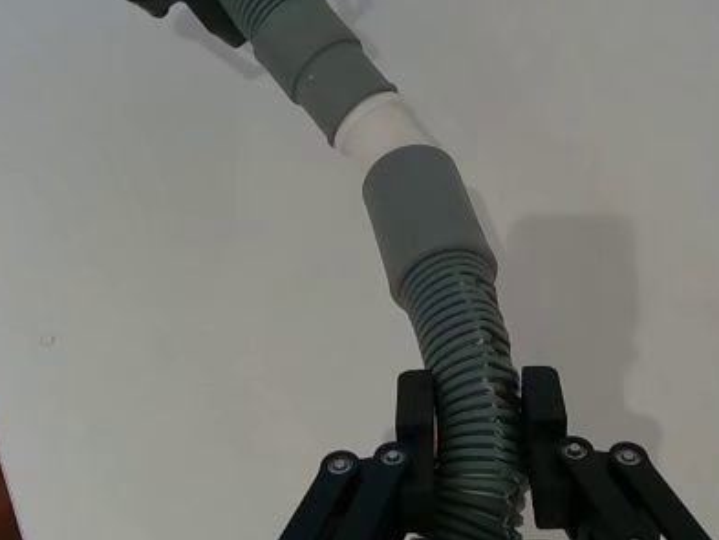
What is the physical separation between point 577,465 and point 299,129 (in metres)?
0.215

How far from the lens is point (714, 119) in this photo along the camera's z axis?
289 mm

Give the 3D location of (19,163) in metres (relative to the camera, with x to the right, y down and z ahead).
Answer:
(-0.147, -0.046, 0.335)

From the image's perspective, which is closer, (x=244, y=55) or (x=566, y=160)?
(x=566, y=160)

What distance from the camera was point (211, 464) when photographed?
10.11 inches

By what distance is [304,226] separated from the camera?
0.295 metres

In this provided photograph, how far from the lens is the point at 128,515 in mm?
254

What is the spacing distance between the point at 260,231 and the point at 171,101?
0.084m

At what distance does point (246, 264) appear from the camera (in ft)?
0.956

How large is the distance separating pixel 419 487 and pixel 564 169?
0.181 meters

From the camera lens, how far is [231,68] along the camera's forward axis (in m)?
0.340

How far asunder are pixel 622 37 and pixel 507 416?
23.1 centimetres

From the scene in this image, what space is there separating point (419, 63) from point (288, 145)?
0.071 meters

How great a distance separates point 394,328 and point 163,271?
9.6cm

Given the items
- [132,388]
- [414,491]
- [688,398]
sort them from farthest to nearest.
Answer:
[132,388] > [688,398] > [414,491]

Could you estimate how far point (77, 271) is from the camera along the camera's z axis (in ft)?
0.996

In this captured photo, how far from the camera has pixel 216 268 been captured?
0.293 m

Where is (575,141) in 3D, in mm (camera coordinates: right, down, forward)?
(90, -54, 294)

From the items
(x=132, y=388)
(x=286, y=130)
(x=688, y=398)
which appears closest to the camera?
(x=688, y=398)

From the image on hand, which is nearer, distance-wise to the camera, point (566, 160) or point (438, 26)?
point (566, 160)

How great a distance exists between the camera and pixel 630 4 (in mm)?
330

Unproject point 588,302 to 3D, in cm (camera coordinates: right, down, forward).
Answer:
(8.5, 1.2, 25.9)
